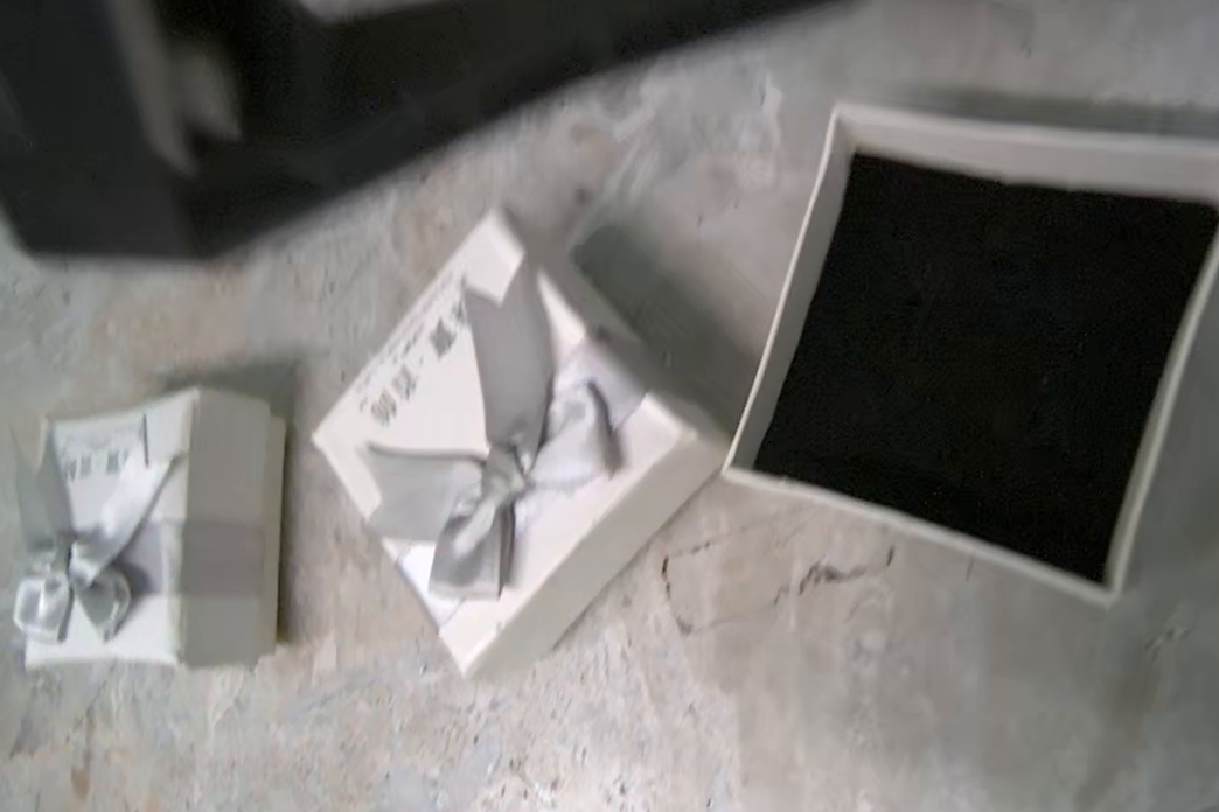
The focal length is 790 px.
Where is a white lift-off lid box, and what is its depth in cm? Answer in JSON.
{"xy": [1122, 173], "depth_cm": 14.5}
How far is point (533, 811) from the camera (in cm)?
20.5
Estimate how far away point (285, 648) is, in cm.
24.6
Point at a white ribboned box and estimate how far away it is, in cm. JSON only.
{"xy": [195, 561], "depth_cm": 21.9}
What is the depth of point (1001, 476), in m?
0.150
